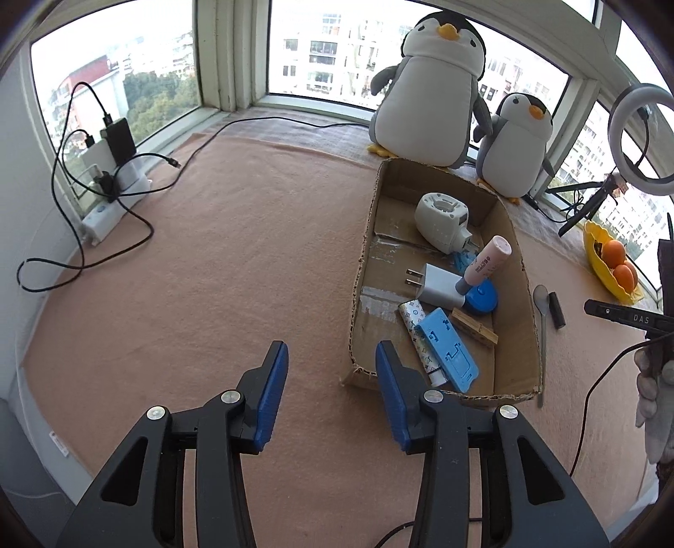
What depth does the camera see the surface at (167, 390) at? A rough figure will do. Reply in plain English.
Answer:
The surface at (167, 390) sits about 7 inches away.
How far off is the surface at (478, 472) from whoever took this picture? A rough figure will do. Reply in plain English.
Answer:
It's about 6 inches away.
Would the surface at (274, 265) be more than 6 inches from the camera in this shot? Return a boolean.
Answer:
True
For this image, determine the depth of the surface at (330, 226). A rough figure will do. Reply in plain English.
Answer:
It's about 12 inches away.
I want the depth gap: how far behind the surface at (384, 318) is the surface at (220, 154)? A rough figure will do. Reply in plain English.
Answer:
That's about 5 inches.
